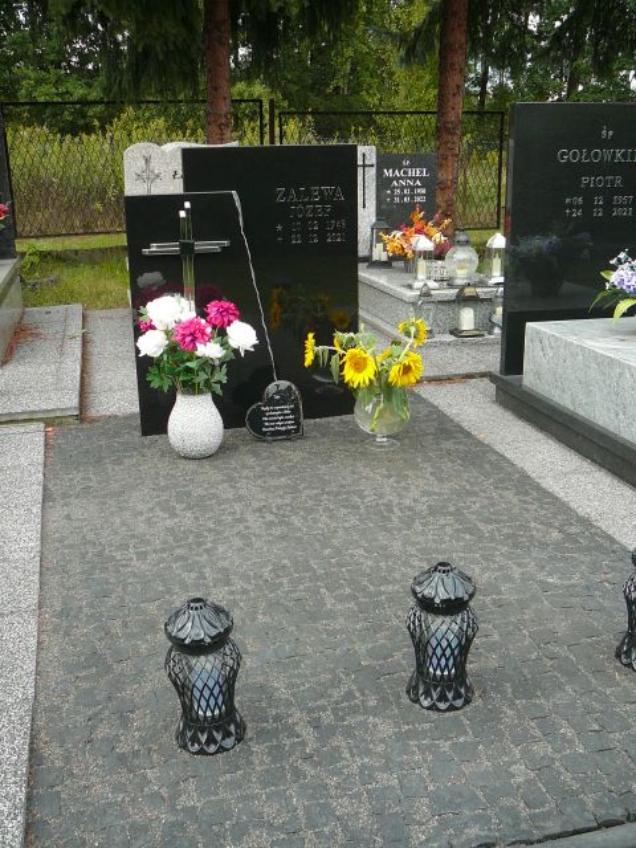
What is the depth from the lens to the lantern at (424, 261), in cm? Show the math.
Opposite edges: (421, 235), (421, 287)
True size parallel to the image plane ≈ 29.7 cm
Apparent size = 287 - 235 = 52 px
Focal length ≈ 860 px
Distance from the camera = focal length · true size / apparent size = 860 · 29.7 / 52 = 491.2 cm
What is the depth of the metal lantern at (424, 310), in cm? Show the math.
Opposite edges: (430, 288), (428, 337)
True size parallel to the image plane ≈ 26.8 cm
Apparent size = √((430 - 428)² + (337 - 288)²) = 49 px
Distance from the camera = focal length · true size / apparent size = 860 · 26.8 / 49 = 470.4 cm
